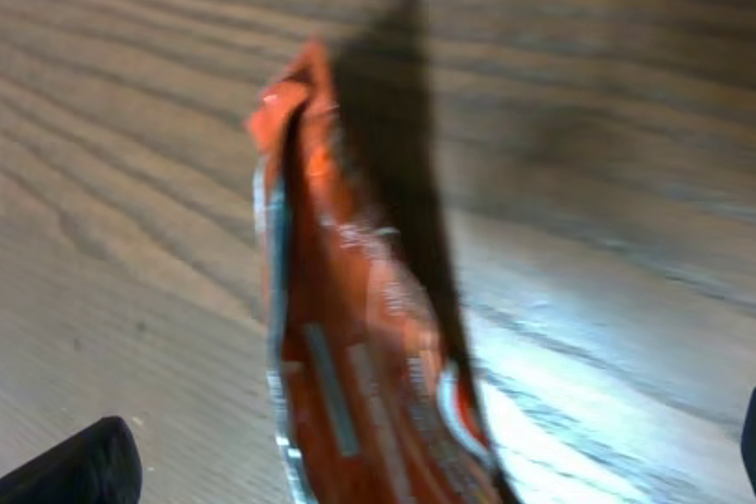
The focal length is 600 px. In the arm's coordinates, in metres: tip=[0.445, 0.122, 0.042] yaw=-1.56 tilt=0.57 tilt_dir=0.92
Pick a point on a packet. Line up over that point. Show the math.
Packet: at (381, 440)
Where the gripper would land: (522, 368)
Gap right in the picture ≈ -0.028 m
Gap up in the picture ≈ -0.017 m
Picture right, in the arm's axes = (cos(yaw), sin(yaw)) = (cos(-1.56), sin(-1.56)) = (0.011, -1.000)
Picture up, in the arm's axes = (-sin(yaw), cos(yaw)) = (1.000, 0.011)
Move = gap right × picture right + gap up × picture up = -0.028 × (0.011, -1.000) + (-0.017) × (1.000, 0.011) = (-0.017, 0.028) m
Goal = tip + move = (0.445, 0.122) + (-0.017, 0.028) = (0.428, 0.150) m
Length of the move = √((-0.017)² + 0.028²) = 0.033 m
Lined up already (within 0.02 m)? 0.033 ≥ 0.02, so no
